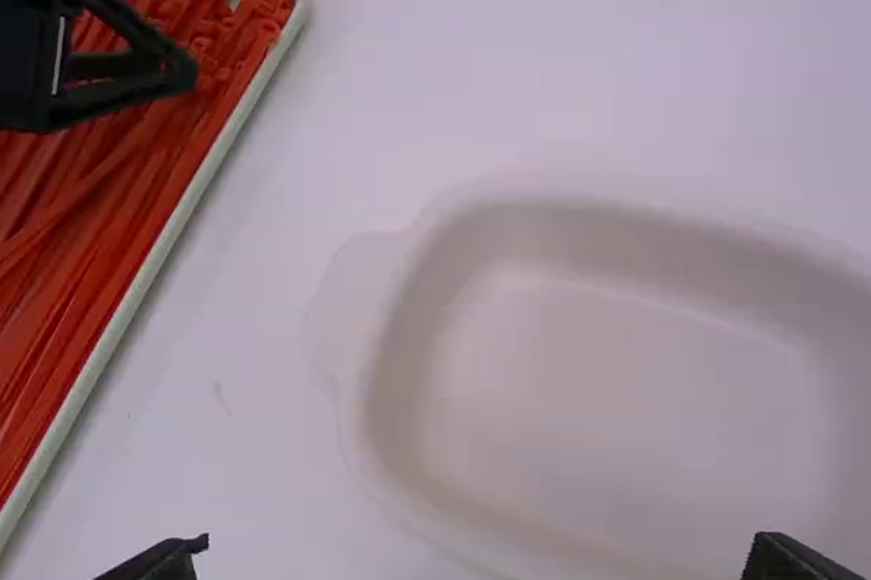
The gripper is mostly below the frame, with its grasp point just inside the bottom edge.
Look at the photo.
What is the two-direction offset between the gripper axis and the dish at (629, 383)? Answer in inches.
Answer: right: 2.5 inches, down: 1.5 inches
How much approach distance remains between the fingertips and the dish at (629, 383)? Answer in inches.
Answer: 5.3 inches
